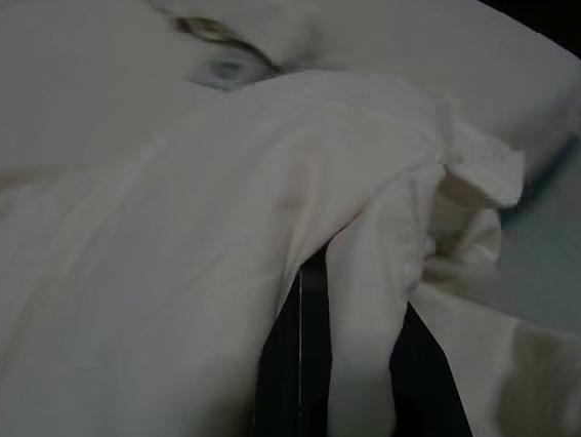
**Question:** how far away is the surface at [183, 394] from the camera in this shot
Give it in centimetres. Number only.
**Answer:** 7.6

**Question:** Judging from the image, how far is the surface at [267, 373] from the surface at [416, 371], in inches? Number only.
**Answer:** 0.9

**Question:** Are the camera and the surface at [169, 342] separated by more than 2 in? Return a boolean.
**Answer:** true

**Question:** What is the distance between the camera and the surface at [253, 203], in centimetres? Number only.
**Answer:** 10.6

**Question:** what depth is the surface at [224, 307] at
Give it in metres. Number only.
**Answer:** 0.085

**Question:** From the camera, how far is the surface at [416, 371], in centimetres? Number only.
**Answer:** 6.5

